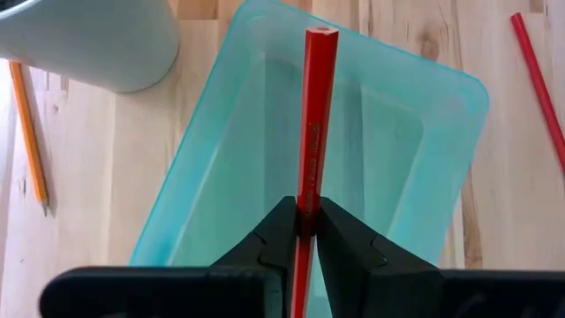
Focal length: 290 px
Pushing the yellow pencil at (28, 132) to the white pot at (97, 40) moves it, in depth from the camera, closer
Along the image's vertical axis, the yellow pencil at (28, 132) is displaced from the white pot at (97, 40) in this direction: down.
to line up with the gripper, the yellow pencil at (28, 132) should go in the frame to the right.
With respect to the white pot at (97, 40), the fingertips show up on the right side of the frame.
